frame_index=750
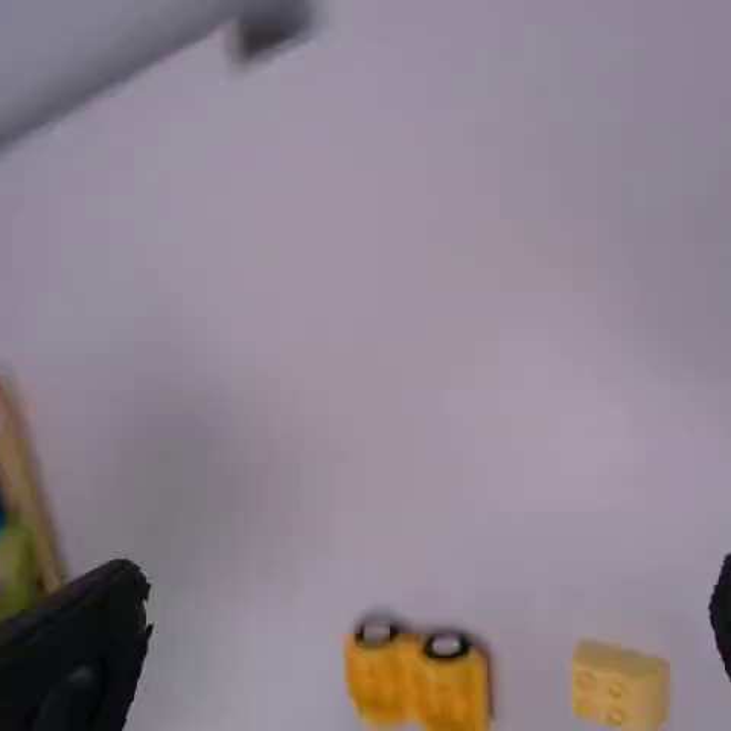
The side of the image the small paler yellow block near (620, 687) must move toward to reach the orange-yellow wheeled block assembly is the left.
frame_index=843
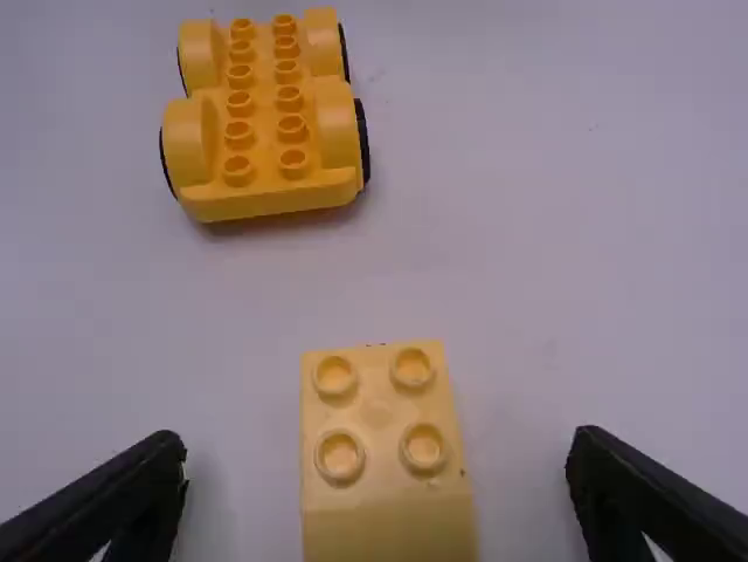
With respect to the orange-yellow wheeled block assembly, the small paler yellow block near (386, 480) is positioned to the right in the frame.
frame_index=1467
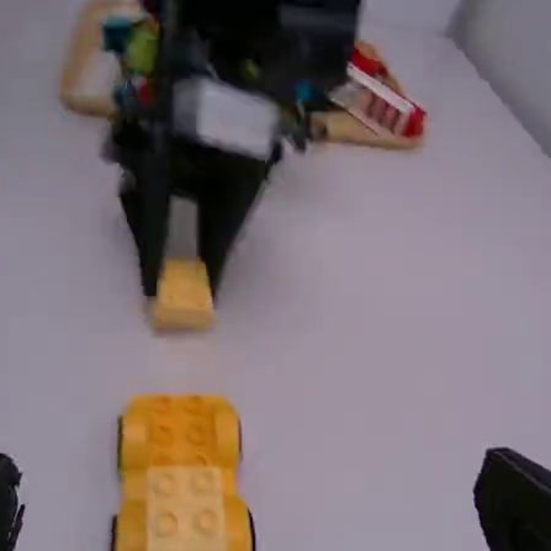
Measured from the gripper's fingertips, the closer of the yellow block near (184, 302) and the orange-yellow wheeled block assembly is the orange-yellow wheeled block assembly.
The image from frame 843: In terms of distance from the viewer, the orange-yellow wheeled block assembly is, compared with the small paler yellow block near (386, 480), farther.
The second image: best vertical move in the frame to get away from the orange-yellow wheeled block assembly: down
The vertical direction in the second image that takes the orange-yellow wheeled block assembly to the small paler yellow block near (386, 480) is down.
